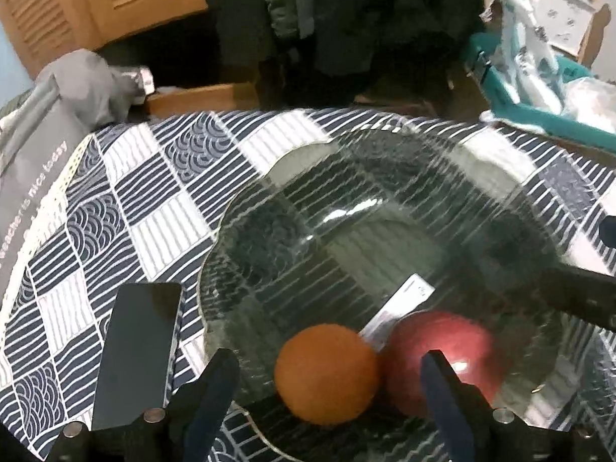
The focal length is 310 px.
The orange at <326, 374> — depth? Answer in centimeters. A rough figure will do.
Approx. 16 cm.
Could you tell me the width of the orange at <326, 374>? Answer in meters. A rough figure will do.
Approx. 0.06 m.
